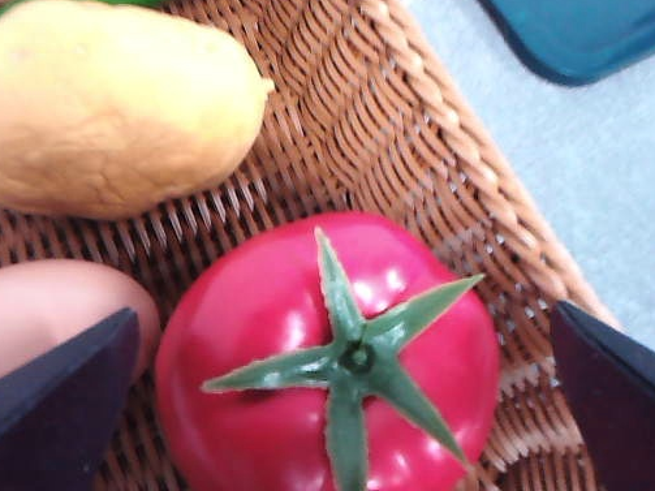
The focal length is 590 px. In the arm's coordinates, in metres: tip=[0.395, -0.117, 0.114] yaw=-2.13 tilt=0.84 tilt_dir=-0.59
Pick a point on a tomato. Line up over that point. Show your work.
Tomato: pixel (331, 354)
Going straight down, the gripper lands at: (351, 328)
Offset right in the picture ≈ -0.004 m
Offset up in the picture ≈ -0.005 m
Picture right, in the arm's axes = (cos(yaw), sin(yaw)) = (cos(-2.13), sin(-2.13)) = (-0.531, -0.848)
Picture up, in the arm's axes = (-sin(yaw), cos(yaw)) = (0.848, -0.531)
Move = offset right × picture right + offset up × picture up = -0.004 × (-0.531, -0.848) + (-0.005) × (0.848, -0.531) = (-0.002, 0.006) m
Goal = tip + move = (0.395, -0.117) + (-0.002, 0.006) = (0.393, -0.111) m
Length of the move = √((-0.002)² + 0.006²) = 0.006 m
Lined up before moving (within 0.02 m)? 0.006 < 0.02, so yes
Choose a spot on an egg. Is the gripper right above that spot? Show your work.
Egg: pixel (18, 315)
Going straight down, the gripper lands at: (351, 328)
Offset right in the picture ≈ -0.085 m
Offset up in the picture ≈ 0.010 m
Picture right, in the arm's axes = (cos(yaw), sin(yaw)) = (cos(-2.13), sin(-2.13)) = (-0.531, -0.848)
Picture up, in the arm's axes = (-sin(yaw), cos(yaw)) = (0.848, -0.531)
Move = offset right × picture right + offset up × picture up = -0.085 × (-0.531, -0.848) + 0.010 × (0.848, -0.531) = (0.054, 0.067) m
Goal = tip + move = (0.395, -0.117) + (0.054, 0.067) = (0.449, -0.050) m
Length of the move = √(0.054² + 0.067²) = 0.086 m
Lined up (within 0.02 m)? 0.086 ≥ 0.02, so no
